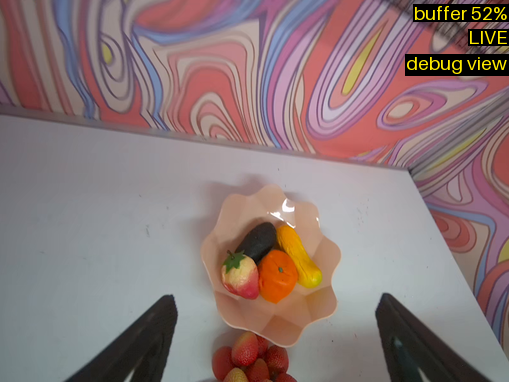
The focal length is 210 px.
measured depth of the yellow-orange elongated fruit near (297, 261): 38.1 cm
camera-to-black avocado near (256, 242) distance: 38.2 cm
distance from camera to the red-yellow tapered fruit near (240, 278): 32.0 cm
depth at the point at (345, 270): 46.5 cm
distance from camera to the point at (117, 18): 35.6 cm
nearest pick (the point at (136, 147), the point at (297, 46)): The point at (297, 46)
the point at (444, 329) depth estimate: 45.9 cm
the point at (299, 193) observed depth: 53.5 cm
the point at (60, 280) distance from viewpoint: 33.1 cm
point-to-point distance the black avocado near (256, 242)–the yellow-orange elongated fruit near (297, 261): 8.1 cm
